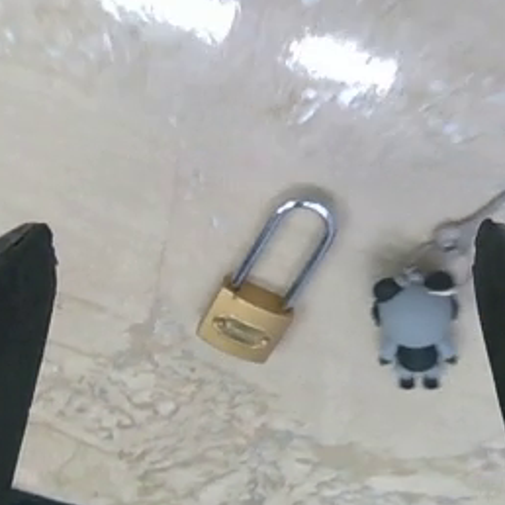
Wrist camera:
> 40 mm of clearance, enough for the small brass padlock?
A: No
B: Yes
B
